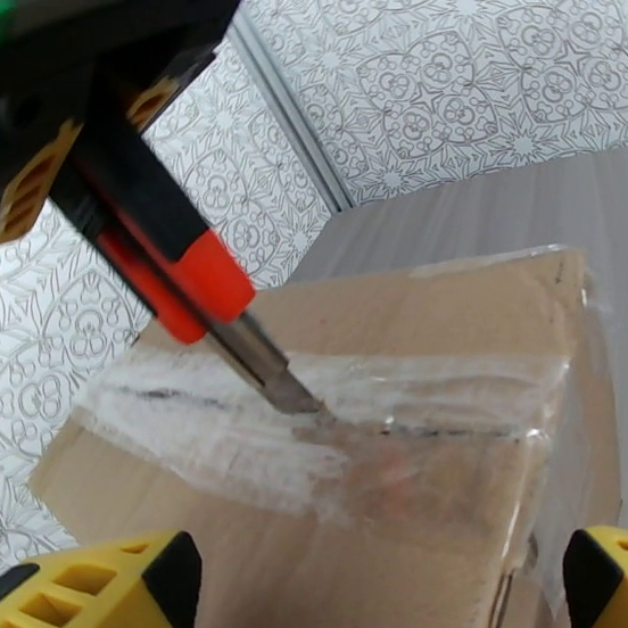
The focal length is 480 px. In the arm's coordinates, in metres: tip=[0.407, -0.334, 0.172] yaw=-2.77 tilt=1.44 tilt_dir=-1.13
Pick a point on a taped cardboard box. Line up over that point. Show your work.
Taped cardboard box: at (395, 568)
Going straight down, the gripper lands at: (393, 570)
Gap right in the image ≈ 0.000 m
Gap up in the image ≈ 0.000 m
Image right, in the arm's axes = (cos(yaw), sin(yaw)) = (cos(-2.77), sin(-2.77)) = (-0.932, -0.363)
Image up, in the arm's axes = (-sin(yaw), cos(yaw)) = (0.363, -0.932)
Move = gap right × image right + gap up × image up = 0.000 × (-0.932, -0.363) + 0.000 × (0.363, -0.932) = (0.000, 0.000) m
Target = tip + move = (0.407, -0.334) + (0.000, 0.000) = (0.407, -0.334) m
Length of the move = √(0.000² + 0.000²) = 0.000 m
Lined up already (within 0.02 m)? 0.000 < 0.02, so yes
